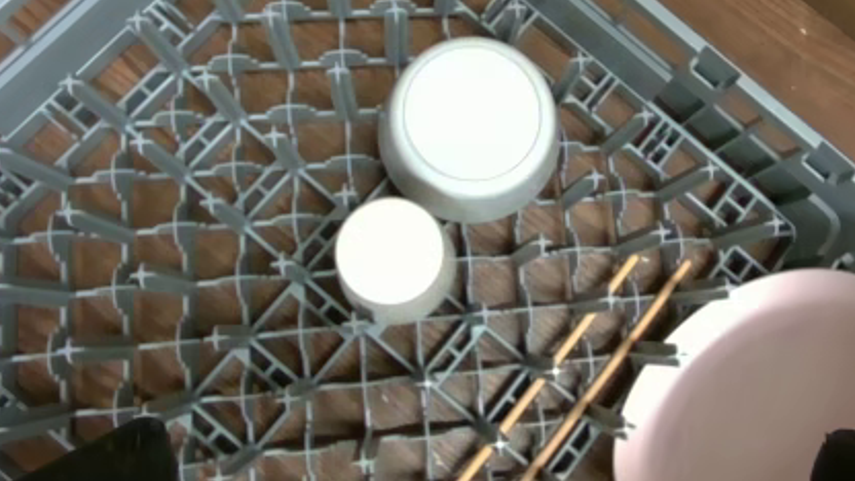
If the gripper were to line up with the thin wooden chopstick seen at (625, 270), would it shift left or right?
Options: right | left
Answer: right
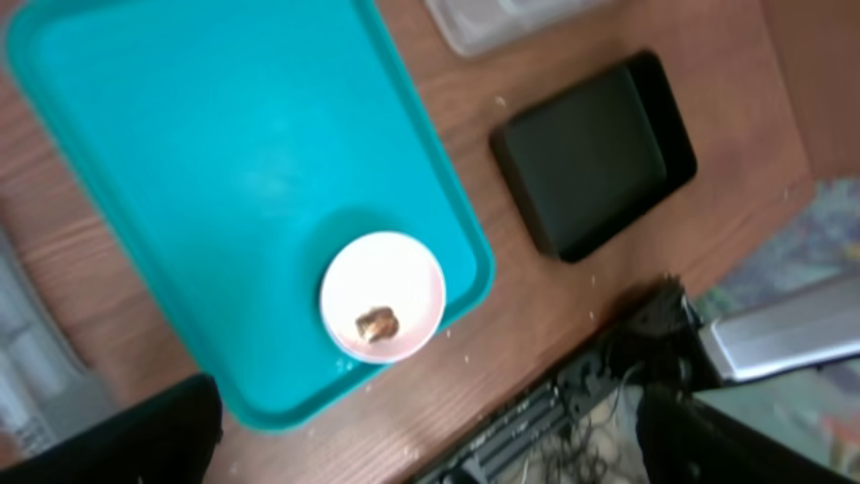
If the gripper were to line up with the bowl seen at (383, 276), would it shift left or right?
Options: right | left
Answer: left
